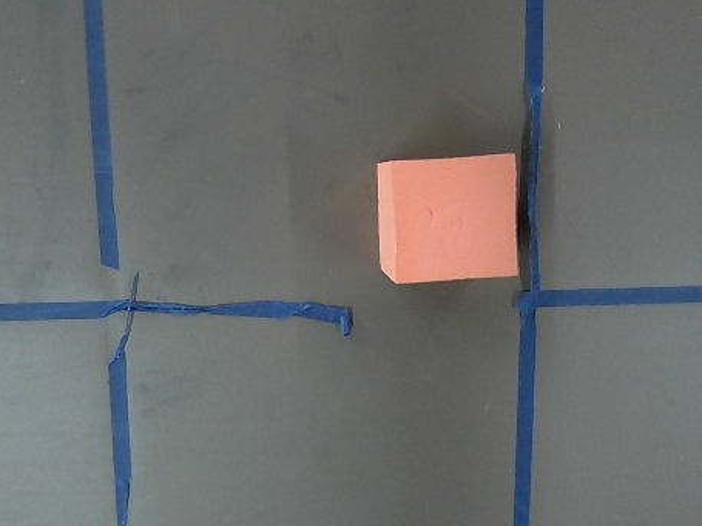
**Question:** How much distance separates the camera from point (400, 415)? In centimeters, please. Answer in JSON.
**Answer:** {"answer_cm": 41.7}

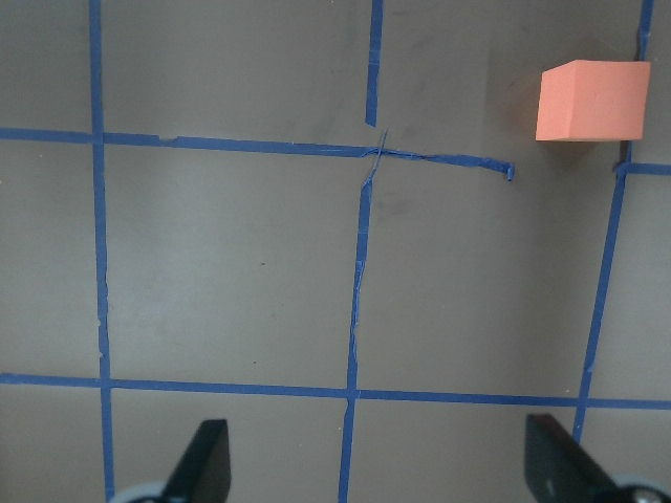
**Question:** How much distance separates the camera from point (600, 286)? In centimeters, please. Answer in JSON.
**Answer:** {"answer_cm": 47.1}

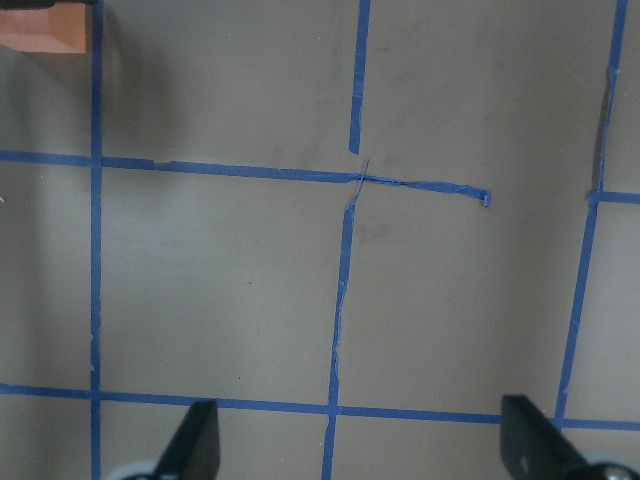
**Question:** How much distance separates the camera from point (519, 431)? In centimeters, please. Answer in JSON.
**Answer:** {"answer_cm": 13.1}

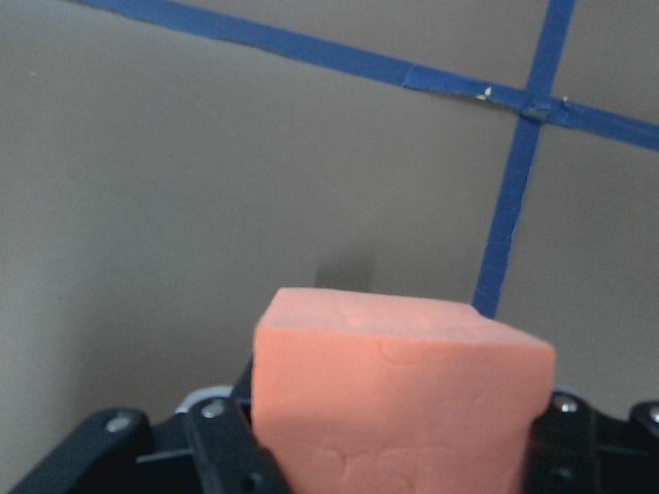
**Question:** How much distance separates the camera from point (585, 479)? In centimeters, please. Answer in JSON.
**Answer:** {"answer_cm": 8.5}

